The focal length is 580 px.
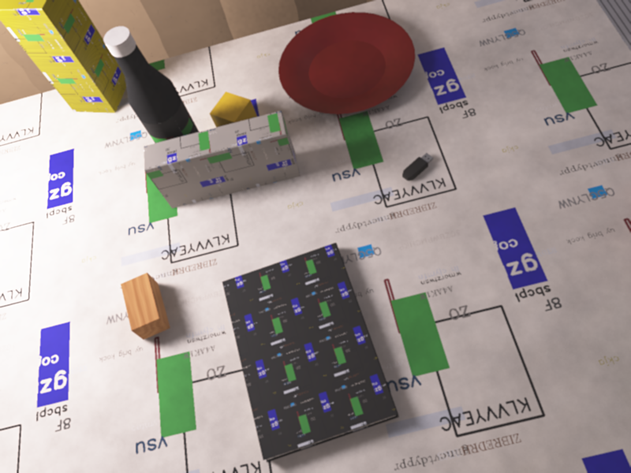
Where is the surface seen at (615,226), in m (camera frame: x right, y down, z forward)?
(0.353, -0.012, 0.684)

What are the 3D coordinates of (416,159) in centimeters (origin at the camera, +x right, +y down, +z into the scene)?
(13.2, -10.1, 76.6)

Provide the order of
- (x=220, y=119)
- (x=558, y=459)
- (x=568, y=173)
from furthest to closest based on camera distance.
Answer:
(x=220, y=119) > (x=568, y=173) > (x=558, y=459)

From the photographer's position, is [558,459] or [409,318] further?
[409,318]

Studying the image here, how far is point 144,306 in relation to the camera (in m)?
0.702

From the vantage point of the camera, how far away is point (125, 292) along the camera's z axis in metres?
0.716

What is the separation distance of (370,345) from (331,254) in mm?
126

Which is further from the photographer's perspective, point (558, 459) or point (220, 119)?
point (220, 119)

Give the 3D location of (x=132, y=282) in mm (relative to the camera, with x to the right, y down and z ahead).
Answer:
(-226, 57, 721)

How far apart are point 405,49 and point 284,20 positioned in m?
0.470

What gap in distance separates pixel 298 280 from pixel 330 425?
0.175 meters

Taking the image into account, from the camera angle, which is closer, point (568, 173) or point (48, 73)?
point (568, 173)

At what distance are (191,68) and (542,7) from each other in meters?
0.548

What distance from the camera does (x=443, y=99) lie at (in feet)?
2.682

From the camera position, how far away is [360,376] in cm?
63.5

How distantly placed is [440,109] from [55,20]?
1.740 feet

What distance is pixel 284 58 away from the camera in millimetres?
883

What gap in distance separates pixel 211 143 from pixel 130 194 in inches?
7.03

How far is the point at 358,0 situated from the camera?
1230 millimetres

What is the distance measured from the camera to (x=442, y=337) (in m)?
0.656

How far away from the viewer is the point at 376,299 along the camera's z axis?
69.2 centimetres

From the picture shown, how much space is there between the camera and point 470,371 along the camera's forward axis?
24.91 inches

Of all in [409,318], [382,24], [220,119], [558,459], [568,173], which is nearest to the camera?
[558,459]
